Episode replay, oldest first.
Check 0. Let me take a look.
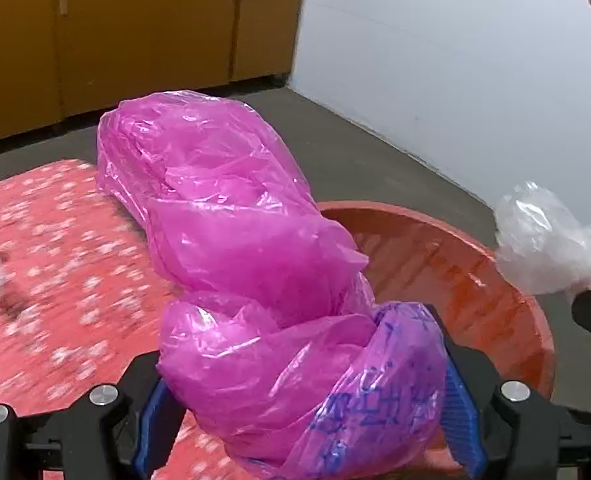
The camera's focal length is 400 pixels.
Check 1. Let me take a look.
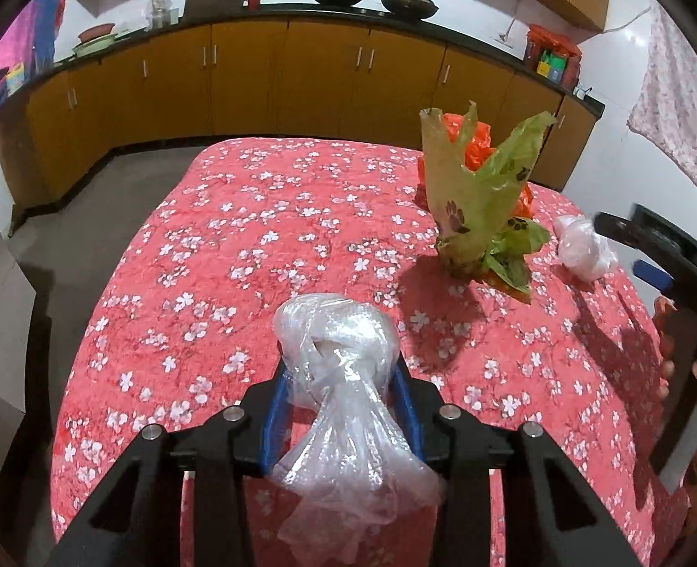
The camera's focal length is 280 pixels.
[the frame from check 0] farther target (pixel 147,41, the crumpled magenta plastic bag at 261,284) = pixel 147,41
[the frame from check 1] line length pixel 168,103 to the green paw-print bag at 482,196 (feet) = 5.6
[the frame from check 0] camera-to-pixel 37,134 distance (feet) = 4.4
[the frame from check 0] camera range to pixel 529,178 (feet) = 3.9
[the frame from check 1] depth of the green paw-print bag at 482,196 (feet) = 0.3
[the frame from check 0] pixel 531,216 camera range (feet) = 0.5
